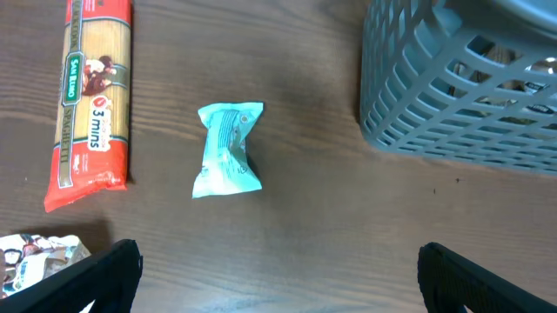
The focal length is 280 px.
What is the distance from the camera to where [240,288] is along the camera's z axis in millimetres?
325

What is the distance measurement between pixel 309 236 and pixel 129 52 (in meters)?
0.35

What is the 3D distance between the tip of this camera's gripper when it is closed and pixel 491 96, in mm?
188

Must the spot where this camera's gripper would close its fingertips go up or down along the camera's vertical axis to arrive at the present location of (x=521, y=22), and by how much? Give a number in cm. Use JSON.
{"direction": "up", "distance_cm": 9.0}

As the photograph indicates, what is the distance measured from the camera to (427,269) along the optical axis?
0.09 meters

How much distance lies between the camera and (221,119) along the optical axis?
0.34m

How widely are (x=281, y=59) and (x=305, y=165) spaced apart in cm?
16.7

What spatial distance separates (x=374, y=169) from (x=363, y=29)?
0.21 metres

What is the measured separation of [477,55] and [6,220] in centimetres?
48.8

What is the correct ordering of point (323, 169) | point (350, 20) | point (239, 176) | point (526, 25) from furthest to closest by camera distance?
1. point (350, 20)
2. point (323, 169)
3. point (239, 176)
4. point (526, 25)

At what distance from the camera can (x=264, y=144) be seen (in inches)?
14.94

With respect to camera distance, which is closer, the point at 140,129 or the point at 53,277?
the point at 53,277

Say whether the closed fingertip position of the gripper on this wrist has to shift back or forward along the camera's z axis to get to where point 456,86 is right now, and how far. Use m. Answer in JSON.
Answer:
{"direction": "forward", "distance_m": 0.094}

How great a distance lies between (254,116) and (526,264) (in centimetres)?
38.9

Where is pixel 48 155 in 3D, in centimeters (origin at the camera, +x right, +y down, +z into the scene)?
(-29.8, -0.2, 35.8)

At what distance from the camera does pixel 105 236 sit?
0.33m

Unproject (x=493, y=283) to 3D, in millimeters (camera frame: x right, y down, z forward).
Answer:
(49, 29, 65)

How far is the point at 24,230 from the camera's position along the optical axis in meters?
0.33

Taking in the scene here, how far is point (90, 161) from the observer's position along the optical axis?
0.33 m

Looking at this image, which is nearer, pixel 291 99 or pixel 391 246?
pixel 391 246

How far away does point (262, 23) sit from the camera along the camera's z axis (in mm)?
440

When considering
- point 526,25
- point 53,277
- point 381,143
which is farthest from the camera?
point 381,143

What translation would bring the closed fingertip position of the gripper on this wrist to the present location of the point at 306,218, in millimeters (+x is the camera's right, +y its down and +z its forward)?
(34, 44, 258)

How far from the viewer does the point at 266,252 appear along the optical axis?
33.9 centimetres

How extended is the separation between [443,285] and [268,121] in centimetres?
32.8

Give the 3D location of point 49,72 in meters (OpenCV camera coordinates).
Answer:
(-0.326, -0.119, 0.393)

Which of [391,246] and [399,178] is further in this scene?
[399,178]
